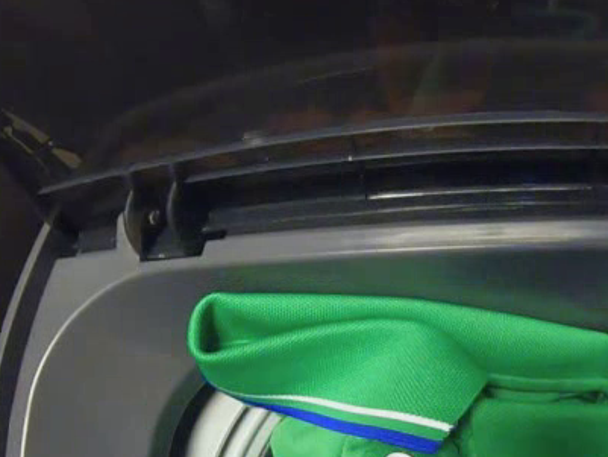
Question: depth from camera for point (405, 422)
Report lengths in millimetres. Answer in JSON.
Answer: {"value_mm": 136}

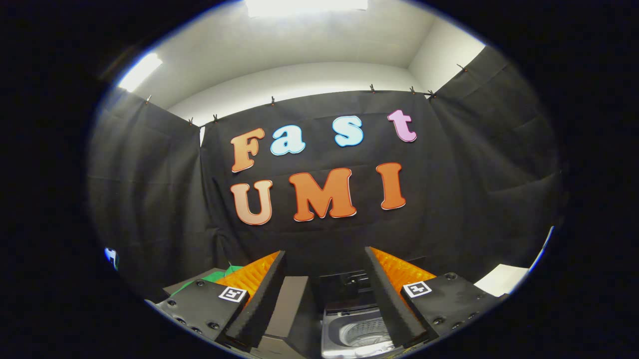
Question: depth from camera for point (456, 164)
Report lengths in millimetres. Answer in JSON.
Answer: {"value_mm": 968}

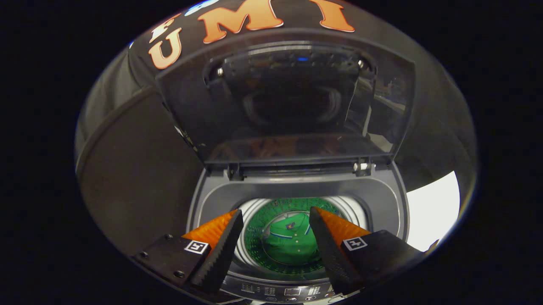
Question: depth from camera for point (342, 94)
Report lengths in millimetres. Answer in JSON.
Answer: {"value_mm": 176}

